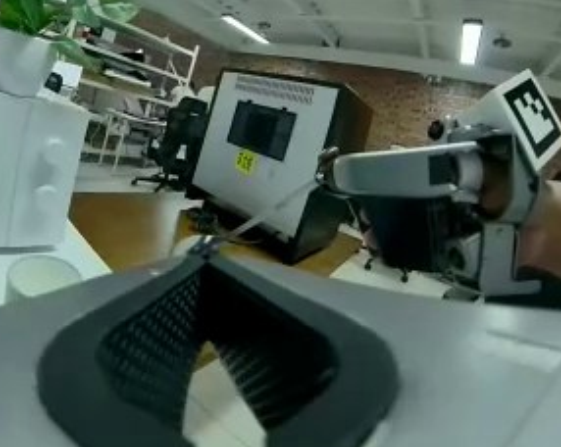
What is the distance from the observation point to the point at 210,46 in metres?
4.056

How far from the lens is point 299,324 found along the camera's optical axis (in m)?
0.082

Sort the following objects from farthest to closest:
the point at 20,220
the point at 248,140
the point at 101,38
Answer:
1. the point at 101,38
2. the point at 248,140
3. the point at 20,220

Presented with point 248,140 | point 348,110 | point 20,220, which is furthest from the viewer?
point 248,140

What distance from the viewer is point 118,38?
3062 mm

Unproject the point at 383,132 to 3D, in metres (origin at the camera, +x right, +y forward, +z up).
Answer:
(1.552, 4.308, 1.249)

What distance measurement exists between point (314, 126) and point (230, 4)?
14.034 ft

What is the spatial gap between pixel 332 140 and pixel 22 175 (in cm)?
66.1

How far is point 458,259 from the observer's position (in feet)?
0.748

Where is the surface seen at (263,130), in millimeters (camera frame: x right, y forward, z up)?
(-40, 809, 256)

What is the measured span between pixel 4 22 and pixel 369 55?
4.930 metres

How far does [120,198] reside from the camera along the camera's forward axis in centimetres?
79.5

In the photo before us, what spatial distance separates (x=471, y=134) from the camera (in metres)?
0.218

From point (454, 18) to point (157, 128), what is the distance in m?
3.947

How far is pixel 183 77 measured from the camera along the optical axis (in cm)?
398.6

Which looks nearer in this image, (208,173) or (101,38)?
(208,173)

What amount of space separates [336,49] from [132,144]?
3509mm

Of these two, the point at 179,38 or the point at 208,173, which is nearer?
the point at 208,173

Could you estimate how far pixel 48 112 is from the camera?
311 mm

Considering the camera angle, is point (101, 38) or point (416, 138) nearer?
point (101, 38)

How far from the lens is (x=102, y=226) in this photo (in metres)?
0.620

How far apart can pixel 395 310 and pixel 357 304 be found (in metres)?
0.010

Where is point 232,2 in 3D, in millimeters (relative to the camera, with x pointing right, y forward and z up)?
(-571, 3602, 3275)
